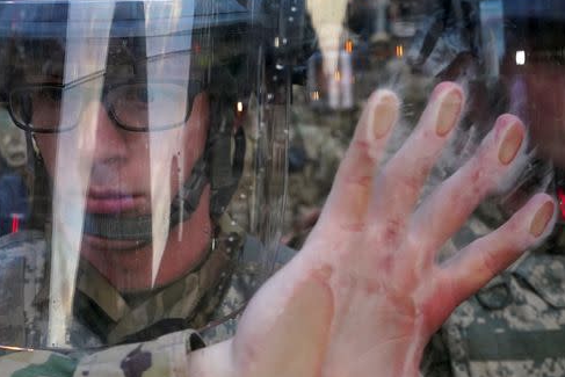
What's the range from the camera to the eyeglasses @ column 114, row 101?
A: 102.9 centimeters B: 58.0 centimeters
A
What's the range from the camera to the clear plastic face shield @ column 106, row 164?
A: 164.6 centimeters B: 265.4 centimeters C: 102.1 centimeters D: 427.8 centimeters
C
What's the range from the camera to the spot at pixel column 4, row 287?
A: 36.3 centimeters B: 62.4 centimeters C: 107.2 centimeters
C
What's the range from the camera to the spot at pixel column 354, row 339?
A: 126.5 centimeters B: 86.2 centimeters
B
